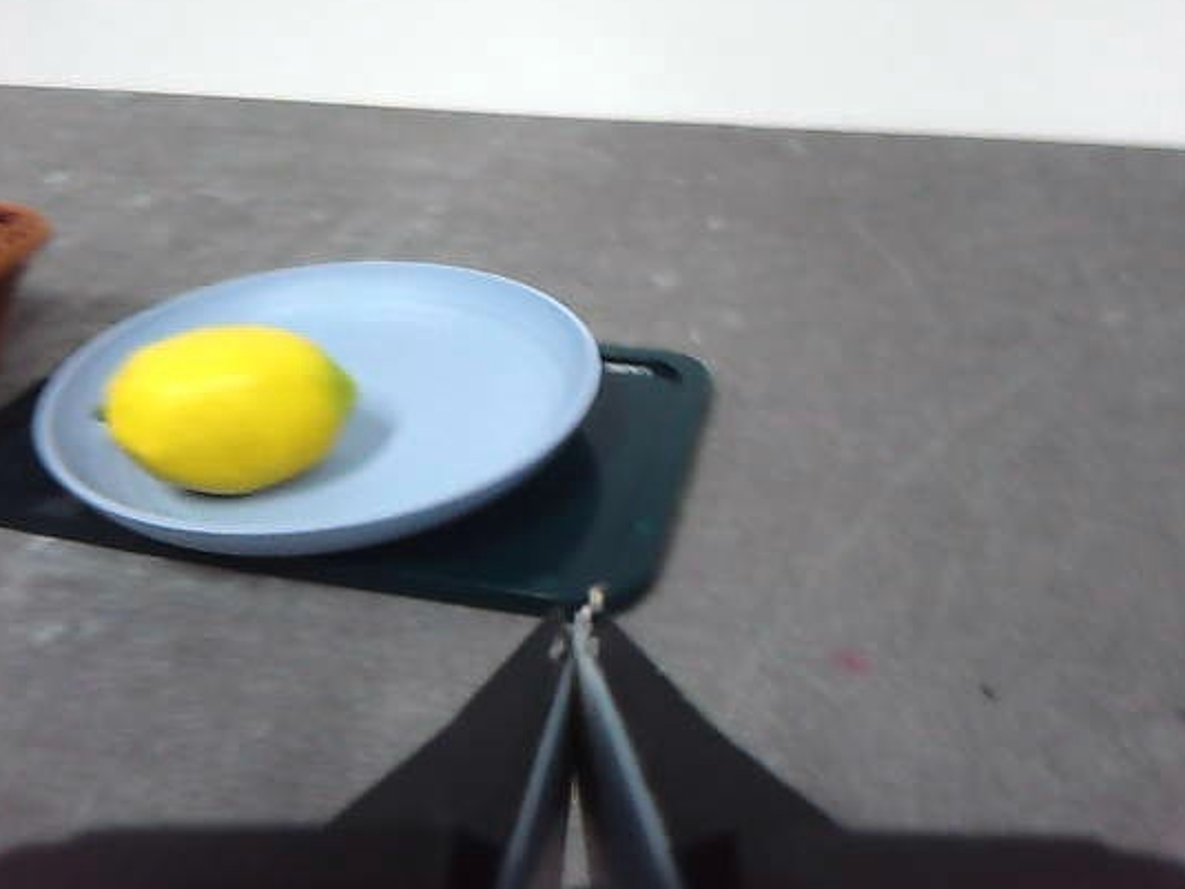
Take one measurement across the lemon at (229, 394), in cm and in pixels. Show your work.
Physical span ≈ 5.6 cm
Opposite edges: (229, 327), (229, 493)
Apparent span = 493 - 327 = 166 px
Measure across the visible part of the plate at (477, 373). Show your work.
Physical span ≈ 19.4 cm
Opposite edges: (37, 449), (598, 369)
Apparent span = √((598 - 37)² + (449 - 369)²) = 567 px
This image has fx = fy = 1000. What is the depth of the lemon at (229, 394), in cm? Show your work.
Depth = focal length · physical span / apparent span = 1000 · 5.6 / 166 = 33.7 cm
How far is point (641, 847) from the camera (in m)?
0.085
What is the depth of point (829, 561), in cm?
32.8
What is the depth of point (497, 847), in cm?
7.5
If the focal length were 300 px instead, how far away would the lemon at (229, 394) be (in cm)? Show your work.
Depth = focal length · physical span / apparent span = 300 · 5.6 / 166 = 10.1 cm
